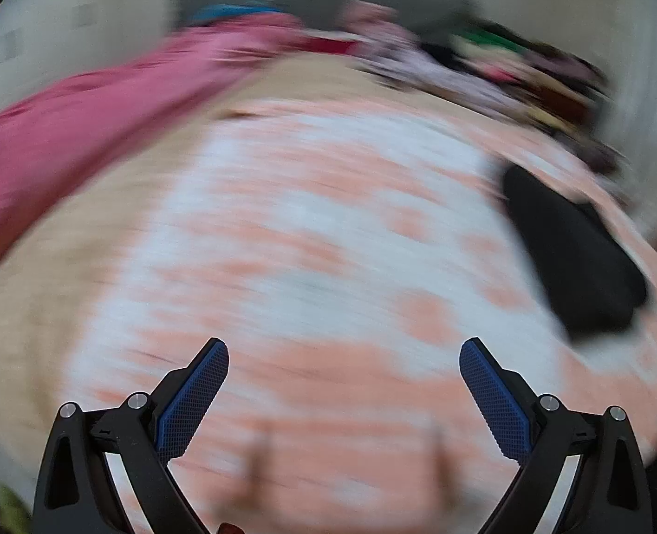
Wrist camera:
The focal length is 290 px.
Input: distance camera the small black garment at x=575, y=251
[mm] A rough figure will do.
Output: 206
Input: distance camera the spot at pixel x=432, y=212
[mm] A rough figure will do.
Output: 312
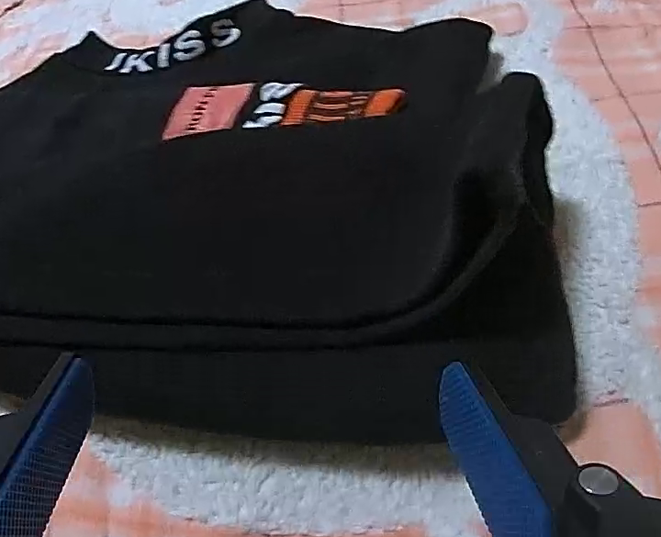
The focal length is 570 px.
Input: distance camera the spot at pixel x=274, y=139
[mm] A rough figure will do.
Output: 186
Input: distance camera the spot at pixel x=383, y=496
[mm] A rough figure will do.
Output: 160
